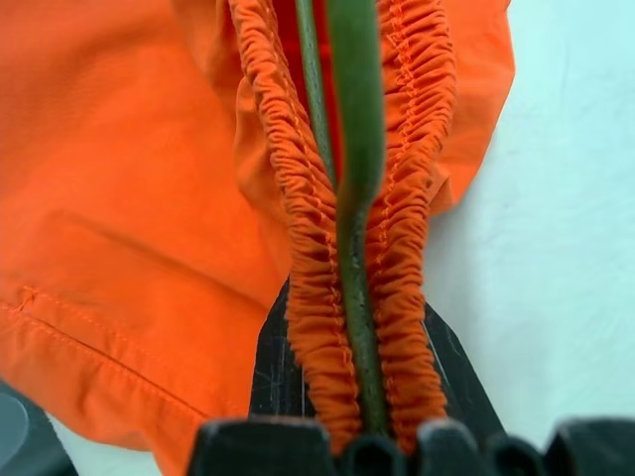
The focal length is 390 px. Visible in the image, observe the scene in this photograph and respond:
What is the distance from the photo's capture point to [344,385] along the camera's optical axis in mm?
61

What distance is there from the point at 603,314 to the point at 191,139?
0.169 metres

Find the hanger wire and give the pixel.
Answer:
(352, 249)

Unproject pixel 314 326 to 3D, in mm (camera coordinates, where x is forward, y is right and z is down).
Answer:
(63, 0, 15)

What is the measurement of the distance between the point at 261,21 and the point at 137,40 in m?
0.111

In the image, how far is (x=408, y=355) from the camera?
0.200ft

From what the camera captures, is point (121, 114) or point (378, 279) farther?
point (121, 114)

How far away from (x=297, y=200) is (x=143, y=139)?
4.42 inches

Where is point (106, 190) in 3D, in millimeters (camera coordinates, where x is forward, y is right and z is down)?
(137, -72, -16)

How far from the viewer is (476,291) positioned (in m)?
0.147

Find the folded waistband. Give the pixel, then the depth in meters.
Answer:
(317,298), 0.064 meters

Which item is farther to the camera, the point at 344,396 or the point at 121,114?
the point at 121,114

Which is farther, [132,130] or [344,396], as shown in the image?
[132,130]

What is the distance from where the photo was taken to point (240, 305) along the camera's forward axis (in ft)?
0.417

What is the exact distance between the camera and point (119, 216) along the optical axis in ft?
0.423

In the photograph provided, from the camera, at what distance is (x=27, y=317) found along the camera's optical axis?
0.125 metres

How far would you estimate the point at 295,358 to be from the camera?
62 mm

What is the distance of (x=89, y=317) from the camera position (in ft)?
0.405

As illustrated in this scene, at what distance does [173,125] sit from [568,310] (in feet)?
0.548
